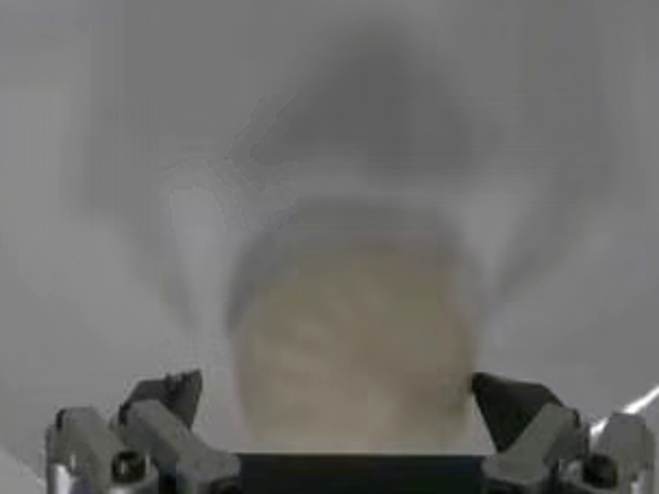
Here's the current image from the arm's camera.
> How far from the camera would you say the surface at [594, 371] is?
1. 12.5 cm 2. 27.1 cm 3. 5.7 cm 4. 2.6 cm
2
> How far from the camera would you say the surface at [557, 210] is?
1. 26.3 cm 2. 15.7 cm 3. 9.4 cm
1
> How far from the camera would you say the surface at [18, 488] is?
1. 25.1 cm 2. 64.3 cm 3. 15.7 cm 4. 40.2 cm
1
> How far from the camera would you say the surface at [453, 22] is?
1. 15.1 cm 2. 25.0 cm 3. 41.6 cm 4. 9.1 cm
2
